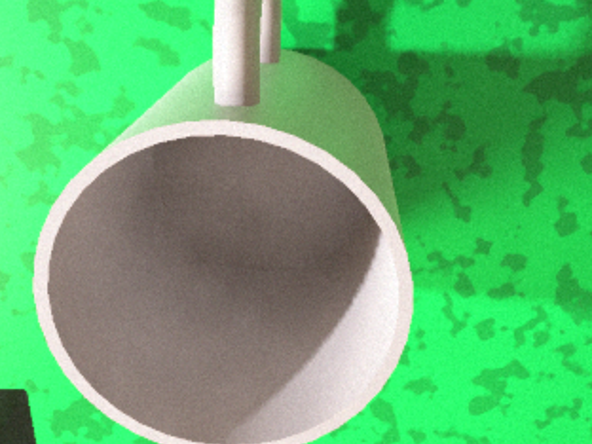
<question>What is the direct line distance between point (568, 29) and the mug at (232, 245)? Roughly is fine.</question>
<answer>13 cm</answer>
<question>What's the depth of point (234, 259) in this frame? Roughly is fine.</question>
<answer>23 cm</answer>
<question>What's the spatial distance between point (581, 97) and point (128, 63)? Roughly is fine.</question>
<answer>15 cm</answer>
<question>Tell me whether point (431, 232) is closer to the camera than point (568, 29). Return a boolean.</question>
<answer>False</answer>
<question>I'd like the distance from the camera to the mug at (232, 245). Roughly is fine.</question>
<answer>23 cm</answer>
<question>Camera-to-point (241, 133) range? Roughly is fine.</question>
<answer>13 cm</answer>
<question>How far are point (234, 259) and point (241, 133) from each other? Roughly is fine.</question>
<answer>11 cm</answer>
